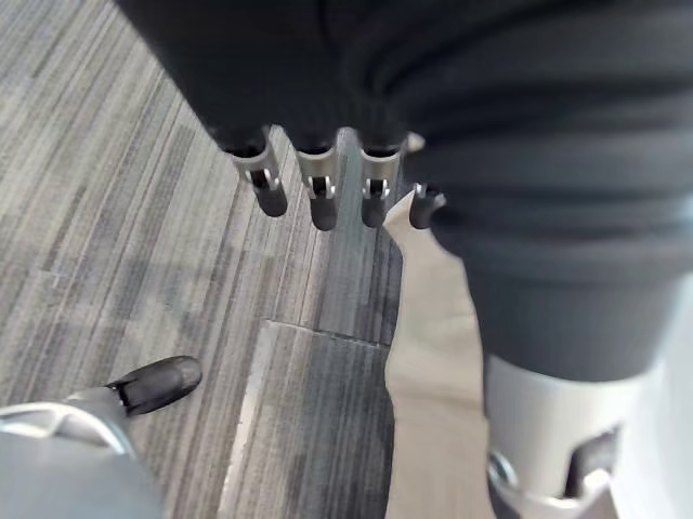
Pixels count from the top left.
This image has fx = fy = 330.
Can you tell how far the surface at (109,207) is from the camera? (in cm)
53.9
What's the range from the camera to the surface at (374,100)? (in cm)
6.8
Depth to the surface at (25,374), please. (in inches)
17.8
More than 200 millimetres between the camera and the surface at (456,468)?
Yes
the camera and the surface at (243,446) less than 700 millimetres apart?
Yes
